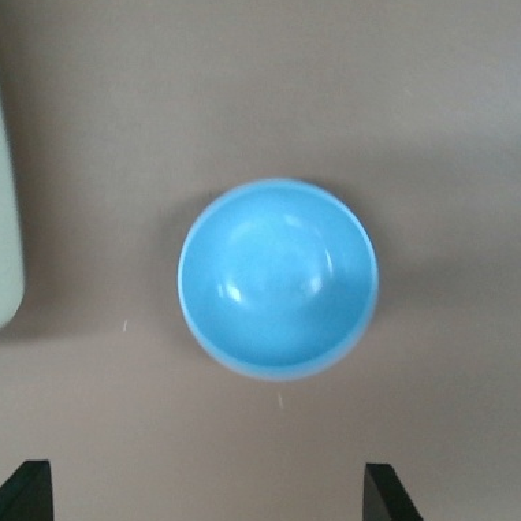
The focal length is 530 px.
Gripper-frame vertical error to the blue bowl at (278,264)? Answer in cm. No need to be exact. up 6 cm
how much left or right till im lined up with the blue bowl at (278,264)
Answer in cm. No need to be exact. right 4 cm
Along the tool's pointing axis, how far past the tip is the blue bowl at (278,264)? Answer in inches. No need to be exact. approximately 9 in
